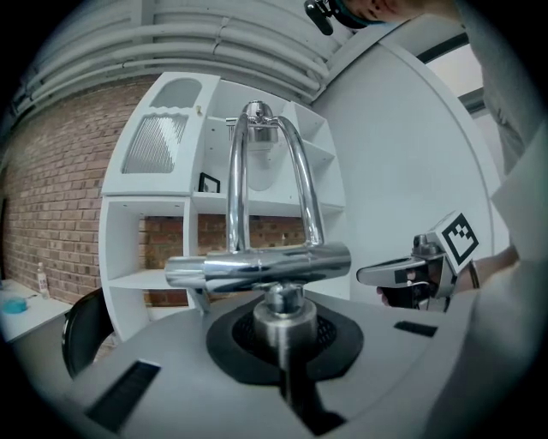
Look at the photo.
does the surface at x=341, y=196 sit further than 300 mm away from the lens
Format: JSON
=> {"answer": true}
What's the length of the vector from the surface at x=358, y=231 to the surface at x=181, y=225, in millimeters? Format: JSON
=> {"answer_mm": 1112}
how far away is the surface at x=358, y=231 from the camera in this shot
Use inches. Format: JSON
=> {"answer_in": 33.8}
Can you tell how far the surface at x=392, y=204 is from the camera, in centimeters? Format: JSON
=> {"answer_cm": 63.8}
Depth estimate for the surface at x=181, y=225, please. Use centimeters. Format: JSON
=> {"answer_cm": 54.9}
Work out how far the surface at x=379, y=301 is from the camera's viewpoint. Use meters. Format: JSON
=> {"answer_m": 0.651}
